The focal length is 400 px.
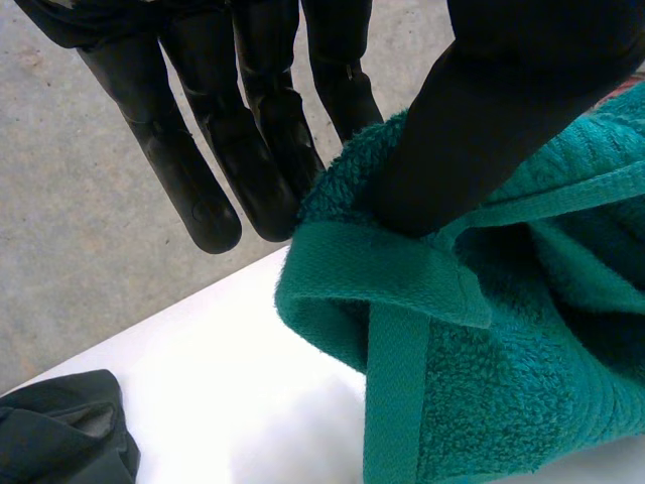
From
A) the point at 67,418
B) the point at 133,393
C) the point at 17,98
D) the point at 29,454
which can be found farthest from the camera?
the point at 17,98

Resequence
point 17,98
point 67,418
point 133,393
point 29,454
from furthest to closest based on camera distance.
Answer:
point 17,98 → point 133,393 → point 67,418 → point 29,454

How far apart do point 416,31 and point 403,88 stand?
0.109 meters

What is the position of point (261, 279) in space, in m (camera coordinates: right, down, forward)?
(-0.094, 0.052, 0.602)

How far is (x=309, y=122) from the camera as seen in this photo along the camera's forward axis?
70.9cm

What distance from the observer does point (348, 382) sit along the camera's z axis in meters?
0.297

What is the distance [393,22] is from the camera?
2.409ft

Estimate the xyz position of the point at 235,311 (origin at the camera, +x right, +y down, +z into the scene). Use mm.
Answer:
(-116, 87, 522)

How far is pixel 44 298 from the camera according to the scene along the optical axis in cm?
60.2

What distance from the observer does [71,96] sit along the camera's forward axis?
0.572 meters

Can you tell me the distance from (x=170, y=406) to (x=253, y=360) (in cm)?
8.4

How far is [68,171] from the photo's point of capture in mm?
586

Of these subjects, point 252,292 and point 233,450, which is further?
point 252,292

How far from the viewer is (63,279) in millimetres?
607

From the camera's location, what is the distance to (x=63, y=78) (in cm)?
56.5

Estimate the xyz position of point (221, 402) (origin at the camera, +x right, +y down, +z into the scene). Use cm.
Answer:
(-8.8, 13.5, 33.7)

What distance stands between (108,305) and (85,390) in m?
0.260

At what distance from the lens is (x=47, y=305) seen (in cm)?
60.5

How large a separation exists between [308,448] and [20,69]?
24.79 inches

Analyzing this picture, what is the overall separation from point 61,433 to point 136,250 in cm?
39.7

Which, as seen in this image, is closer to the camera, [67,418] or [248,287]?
[67,418]

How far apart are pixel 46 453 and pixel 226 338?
205 millimetres

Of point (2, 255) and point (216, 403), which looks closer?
point (216, 403)
